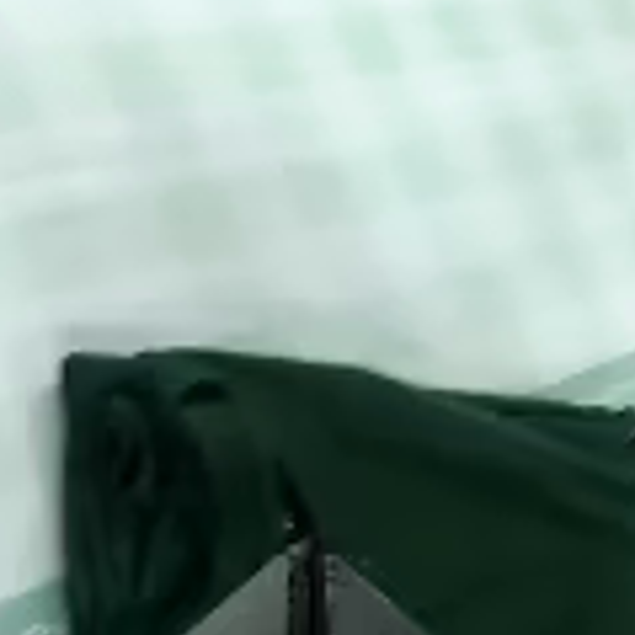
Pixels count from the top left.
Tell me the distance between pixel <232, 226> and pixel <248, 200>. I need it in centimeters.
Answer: 1.9 cm
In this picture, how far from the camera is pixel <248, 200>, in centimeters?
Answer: 63.1 cm
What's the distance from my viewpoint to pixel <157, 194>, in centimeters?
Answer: 60.3 cm
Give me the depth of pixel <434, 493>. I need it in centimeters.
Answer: 60.9 cm
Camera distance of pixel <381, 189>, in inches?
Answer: 26.7 in
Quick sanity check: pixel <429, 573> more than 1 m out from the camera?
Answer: Nope
